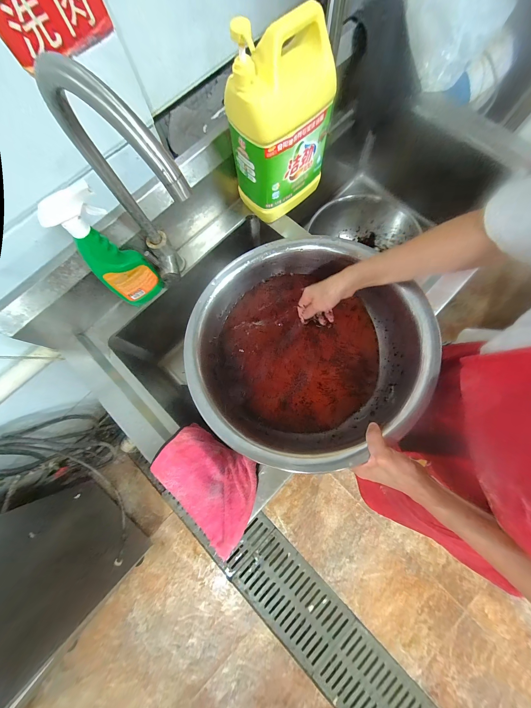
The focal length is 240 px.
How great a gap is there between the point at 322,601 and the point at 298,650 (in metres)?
0.23

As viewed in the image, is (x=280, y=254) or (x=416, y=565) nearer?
(x=280, y=254)

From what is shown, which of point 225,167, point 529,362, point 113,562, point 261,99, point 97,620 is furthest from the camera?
point 97,620

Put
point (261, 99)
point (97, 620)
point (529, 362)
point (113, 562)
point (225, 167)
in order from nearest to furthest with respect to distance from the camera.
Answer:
1. point (529, 362)
2. point (261, 99)
3. point (225, 167)
4. point (113, 562)
5. point (97, 620)

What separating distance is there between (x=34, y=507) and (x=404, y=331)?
4.350 feet

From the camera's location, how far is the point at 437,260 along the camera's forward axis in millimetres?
352

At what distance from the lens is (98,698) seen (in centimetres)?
106.5

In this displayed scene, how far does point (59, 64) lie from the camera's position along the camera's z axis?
0.692 feet

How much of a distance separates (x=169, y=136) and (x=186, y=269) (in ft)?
1.11

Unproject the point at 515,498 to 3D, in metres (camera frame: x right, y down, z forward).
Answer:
(0.222, 0.128, 0.218)

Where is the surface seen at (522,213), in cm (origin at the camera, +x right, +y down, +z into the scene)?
(26.1, -14.3, 24.9)

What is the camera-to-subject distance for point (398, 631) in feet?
3.69

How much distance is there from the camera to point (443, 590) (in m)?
1.15

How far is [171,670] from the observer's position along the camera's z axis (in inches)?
43.64

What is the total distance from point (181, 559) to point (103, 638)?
1.485 feet

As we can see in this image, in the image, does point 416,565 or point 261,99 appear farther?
point 416,565

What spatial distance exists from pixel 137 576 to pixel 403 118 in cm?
212.0

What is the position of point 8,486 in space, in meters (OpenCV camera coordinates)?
(-1.115, 0.574, 1.059)

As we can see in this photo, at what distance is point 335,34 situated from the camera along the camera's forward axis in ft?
1.80

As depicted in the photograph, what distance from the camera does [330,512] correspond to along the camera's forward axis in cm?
123.7

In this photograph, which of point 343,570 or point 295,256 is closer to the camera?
point 295,256

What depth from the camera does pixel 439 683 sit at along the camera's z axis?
3.559ft

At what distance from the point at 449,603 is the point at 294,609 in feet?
2.37
